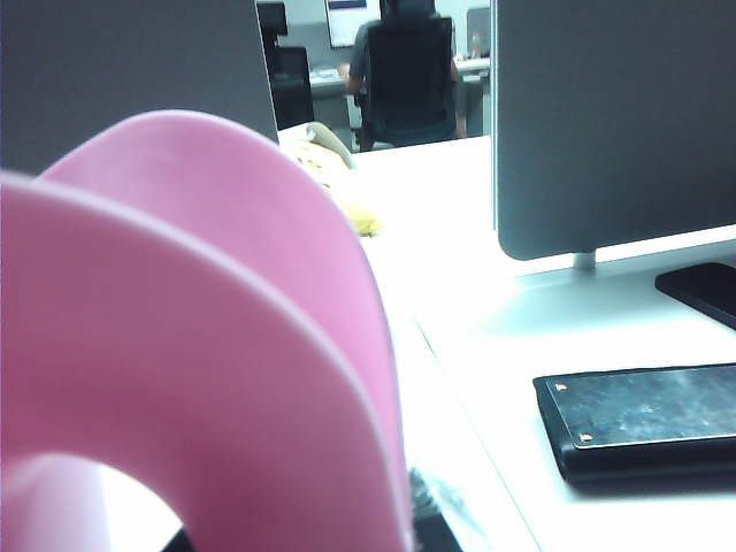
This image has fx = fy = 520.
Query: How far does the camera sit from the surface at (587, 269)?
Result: ~21.7 inches
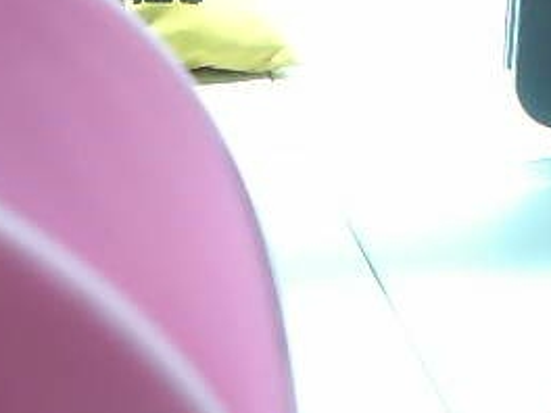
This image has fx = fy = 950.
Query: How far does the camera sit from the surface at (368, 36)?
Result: ~29.8 inches
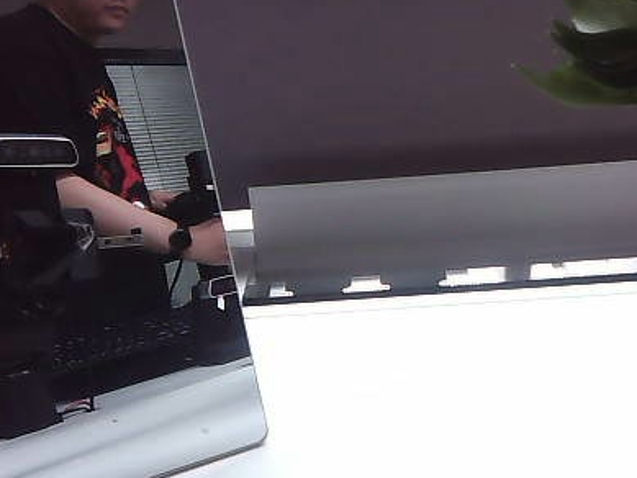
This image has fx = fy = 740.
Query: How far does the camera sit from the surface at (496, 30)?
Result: ~21.3 inches
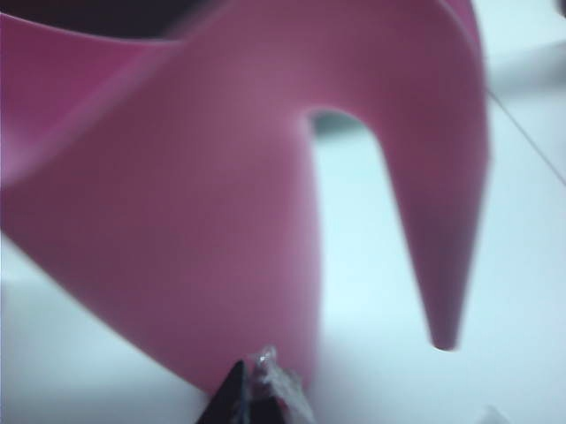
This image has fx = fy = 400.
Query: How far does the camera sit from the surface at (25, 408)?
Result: ~11.2 inches
